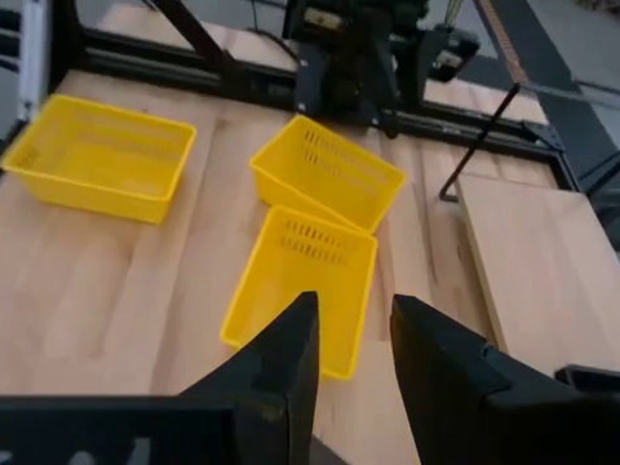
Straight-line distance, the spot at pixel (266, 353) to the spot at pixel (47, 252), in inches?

about 16.1in

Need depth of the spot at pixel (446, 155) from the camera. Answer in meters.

about 0.639m

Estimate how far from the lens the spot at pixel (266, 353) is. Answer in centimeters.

about 7.0cm

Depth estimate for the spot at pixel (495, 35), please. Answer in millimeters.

about 2812mm

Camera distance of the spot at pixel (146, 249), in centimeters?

about 42.5cm

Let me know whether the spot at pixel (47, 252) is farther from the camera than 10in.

yes

